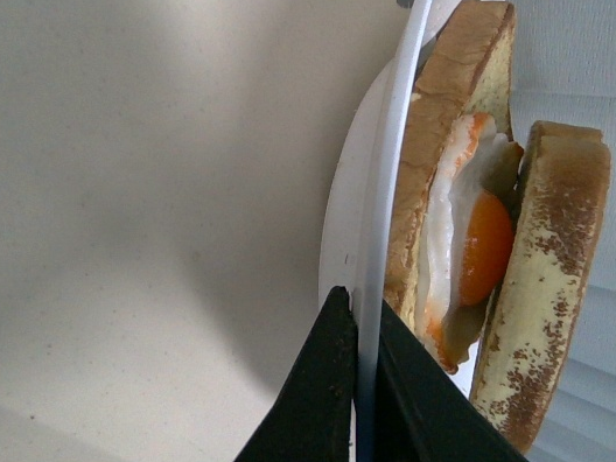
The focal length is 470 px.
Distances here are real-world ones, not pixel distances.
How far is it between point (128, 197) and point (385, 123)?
0.209 feet

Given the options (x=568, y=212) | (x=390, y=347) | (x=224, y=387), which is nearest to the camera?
(x=390, y=347)

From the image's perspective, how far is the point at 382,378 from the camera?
7.4 cm

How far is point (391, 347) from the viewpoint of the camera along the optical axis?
7.8cm

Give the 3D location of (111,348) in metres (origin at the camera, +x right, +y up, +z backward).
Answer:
(-0.048, -0.029, -0.114)

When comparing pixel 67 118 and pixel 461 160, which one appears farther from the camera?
pixel 461 160

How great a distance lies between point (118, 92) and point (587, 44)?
8.36 inches

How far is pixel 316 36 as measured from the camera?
0.470ft

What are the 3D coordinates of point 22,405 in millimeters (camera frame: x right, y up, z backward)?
(-62, -38, -100)

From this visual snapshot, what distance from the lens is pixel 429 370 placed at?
0.074 meters

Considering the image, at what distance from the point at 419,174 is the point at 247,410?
0.328 feet

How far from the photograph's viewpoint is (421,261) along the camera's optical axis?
13.4 cm

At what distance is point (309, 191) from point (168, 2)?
0.073 meters

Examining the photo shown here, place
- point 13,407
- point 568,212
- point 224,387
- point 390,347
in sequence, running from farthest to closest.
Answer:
1. point 224,387
2. point 568,212
3. point 13,407
4. point 390,347

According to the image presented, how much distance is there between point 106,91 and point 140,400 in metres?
0.080

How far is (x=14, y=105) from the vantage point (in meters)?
0.086

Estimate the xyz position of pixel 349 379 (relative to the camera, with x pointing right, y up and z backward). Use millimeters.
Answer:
(6, -23, -71)

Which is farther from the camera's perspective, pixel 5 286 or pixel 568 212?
pixel 568 212

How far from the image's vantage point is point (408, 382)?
0.071m

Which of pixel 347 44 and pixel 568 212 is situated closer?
pixel 568 212

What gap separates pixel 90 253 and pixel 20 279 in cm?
1.5

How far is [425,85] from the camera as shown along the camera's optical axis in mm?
124

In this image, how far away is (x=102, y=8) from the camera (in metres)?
0.094
